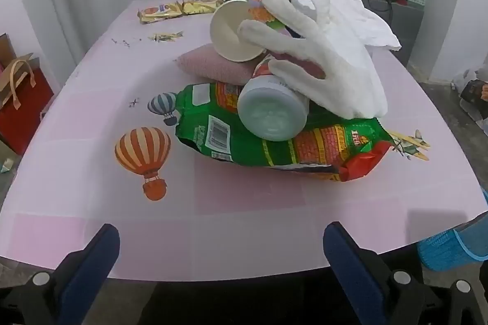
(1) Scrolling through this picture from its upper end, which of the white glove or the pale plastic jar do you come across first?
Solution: the white glove
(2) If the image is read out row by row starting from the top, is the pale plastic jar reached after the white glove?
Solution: yes
